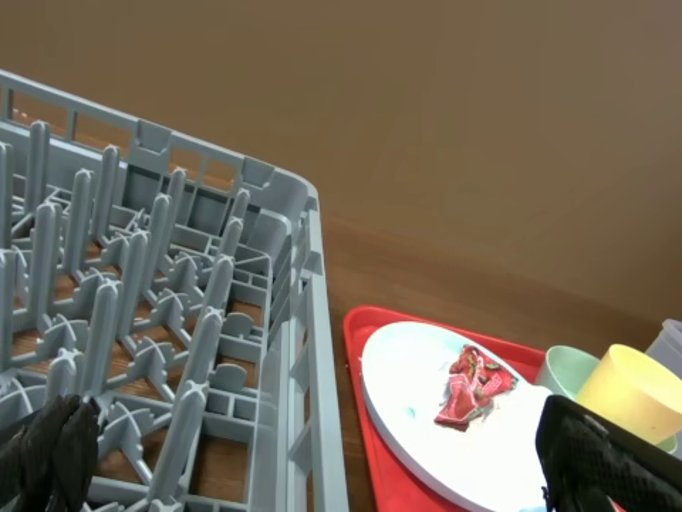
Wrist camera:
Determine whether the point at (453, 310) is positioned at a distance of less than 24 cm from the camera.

No

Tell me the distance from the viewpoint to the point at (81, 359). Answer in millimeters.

Its depth is about 244 mm.

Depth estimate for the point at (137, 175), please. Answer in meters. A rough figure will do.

0.40 m or so.

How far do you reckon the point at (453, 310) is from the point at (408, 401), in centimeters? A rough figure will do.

About 20 cm, straight-line.

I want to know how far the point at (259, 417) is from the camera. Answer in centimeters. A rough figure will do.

The camera is 28 cm from the point at (259, 417).

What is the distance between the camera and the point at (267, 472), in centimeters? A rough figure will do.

About 23 cm.

